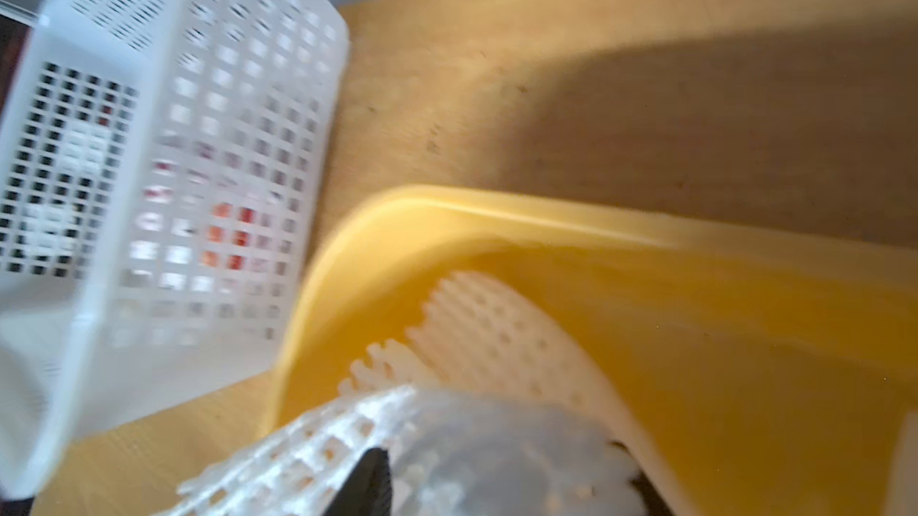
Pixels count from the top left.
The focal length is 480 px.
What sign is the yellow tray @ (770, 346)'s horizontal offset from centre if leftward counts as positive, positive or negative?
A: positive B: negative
B
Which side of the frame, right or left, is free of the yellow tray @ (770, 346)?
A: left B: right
A
